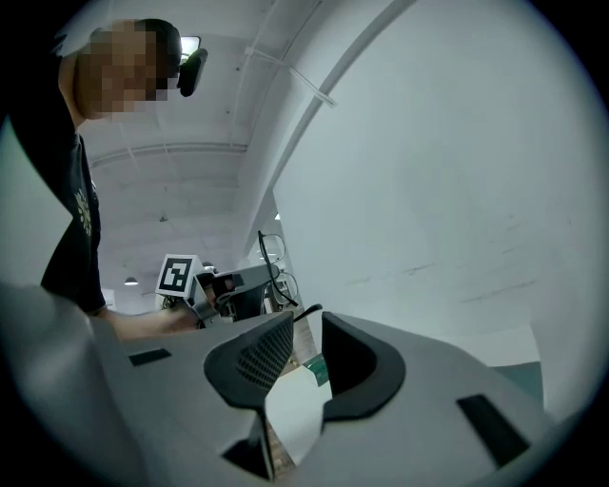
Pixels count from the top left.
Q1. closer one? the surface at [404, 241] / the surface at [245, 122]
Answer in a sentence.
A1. Of the surface at [245, 122] and the surface at [404, 241], the one nearer the lens is the surface at [404, 241].

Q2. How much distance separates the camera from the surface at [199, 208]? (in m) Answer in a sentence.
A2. In this image, the depth of the surface at [199, 208] is roughly 3.460 metres.

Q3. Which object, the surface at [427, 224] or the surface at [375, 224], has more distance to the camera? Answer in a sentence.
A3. Of the surface at [427, 224] and the surface at [375, 224], the more remote from the camera is the surface at [375, 224].

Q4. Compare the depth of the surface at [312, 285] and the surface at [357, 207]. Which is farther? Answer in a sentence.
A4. Of the surface at [312, 285] and the surface at [357, 207], the one farther from the camera is the surface at [312, 285].

